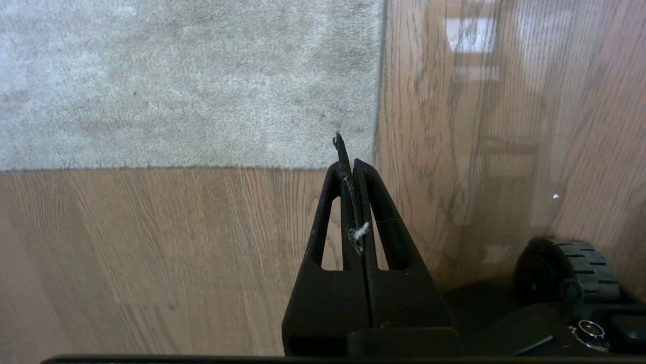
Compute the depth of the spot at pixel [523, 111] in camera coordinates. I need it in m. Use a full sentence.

Looking through the camera, the spot at pixel [523, 111] is about 0.452 meters away.

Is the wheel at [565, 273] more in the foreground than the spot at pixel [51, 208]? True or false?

true

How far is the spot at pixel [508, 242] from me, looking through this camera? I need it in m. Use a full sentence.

The camera sees the spot at pixel [508, 242] at a depth of 0.540 meters.

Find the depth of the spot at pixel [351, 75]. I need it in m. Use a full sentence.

The estimated depth of the spot at pixel [351, 75] from the camera is 0.424 meters.

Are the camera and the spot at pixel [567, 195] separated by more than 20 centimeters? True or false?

true

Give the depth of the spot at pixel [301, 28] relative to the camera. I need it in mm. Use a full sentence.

In this image, the depth of the spot at pixel [301, 28] is roughly 406 millimeters.

